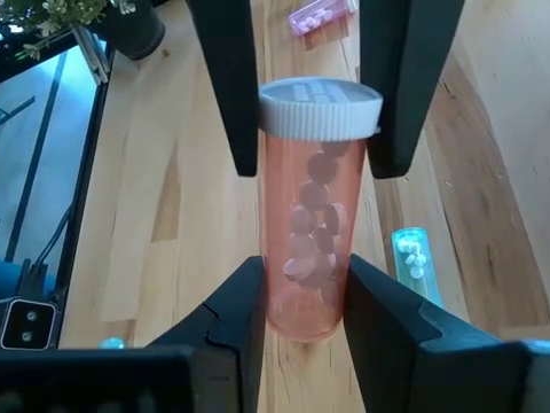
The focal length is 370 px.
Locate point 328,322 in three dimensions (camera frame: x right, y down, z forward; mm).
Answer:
(14, 30, 96)

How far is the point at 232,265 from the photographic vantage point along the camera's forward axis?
308 millimetres

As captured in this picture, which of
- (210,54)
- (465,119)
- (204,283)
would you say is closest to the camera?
(210,54)

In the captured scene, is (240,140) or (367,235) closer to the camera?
(240,140)

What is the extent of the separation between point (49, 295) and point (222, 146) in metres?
0.228

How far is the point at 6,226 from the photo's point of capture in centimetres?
184.4

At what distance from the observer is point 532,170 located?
0.245 meters

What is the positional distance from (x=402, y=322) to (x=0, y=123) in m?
2.848

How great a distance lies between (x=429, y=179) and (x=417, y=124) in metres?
0.209

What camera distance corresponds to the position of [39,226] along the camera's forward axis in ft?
5.683

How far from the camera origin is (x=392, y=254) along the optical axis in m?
0.261

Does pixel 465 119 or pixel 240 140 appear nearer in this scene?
pixel 240 140

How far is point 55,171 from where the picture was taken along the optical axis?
1.841 m

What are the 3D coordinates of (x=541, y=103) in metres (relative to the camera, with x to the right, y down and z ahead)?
(0.185, -0.071, 0.259)

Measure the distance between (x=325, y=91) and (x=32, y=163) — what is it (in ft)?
7.514

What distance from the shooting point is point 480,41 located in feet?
0.968

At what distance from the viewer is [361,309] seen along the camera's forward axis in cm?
8.3
